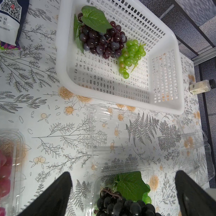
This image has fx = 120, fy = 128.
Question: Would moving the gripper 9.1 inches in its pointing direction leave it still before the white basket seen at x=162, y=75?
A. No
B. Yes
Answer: B. Yes

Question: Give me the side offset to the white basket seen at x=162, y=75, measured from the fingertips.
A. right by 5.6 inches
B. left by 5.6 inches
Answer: A. right by 5.6 inches

